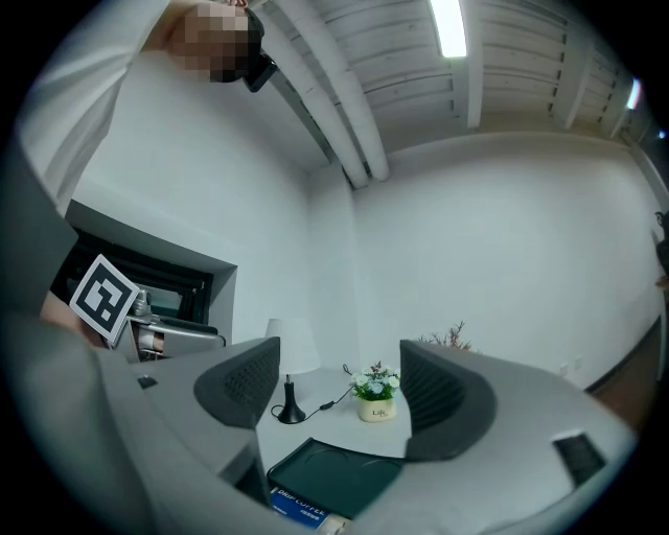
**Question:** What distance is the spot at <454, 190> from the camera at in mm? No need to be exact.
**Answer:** 1055 millimeters

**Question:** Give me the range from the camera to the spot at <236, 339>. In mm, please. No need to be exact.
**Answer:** 586 millimeters

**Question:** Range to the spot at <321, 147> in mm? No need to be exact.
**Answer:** 1393 millimeters

